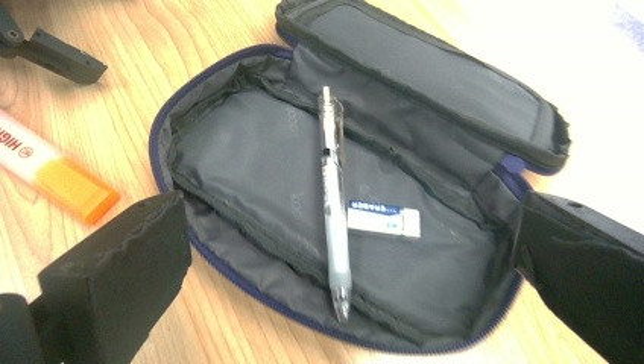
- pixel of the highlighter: (52, 172)
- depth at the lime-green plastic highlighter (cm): Not in frame
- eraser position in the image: (385, 220)
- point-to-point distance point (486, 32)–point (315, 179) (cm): 22.7
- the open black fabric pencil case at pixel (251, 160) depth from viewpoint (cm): 20.7
